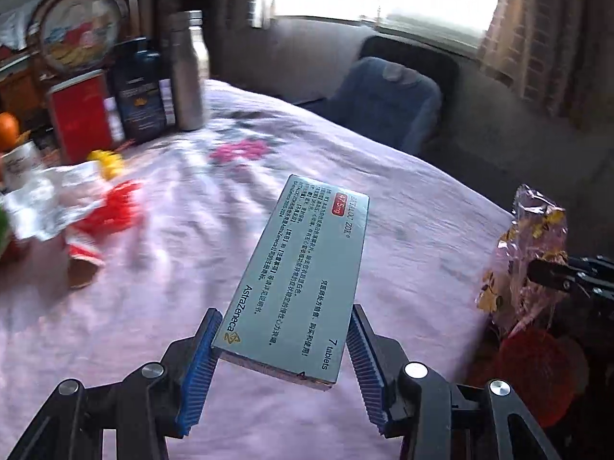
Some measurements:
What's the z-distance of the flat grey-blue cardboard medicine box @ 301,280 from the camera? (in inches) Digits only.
4.5

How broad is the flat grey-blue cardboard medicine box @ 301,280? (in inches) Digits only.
1.7

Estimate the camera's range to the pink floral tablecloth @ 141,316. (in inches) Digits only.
8.6

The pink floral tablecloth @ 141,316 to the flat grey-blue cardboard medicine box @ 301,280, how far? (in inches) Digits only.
6.7

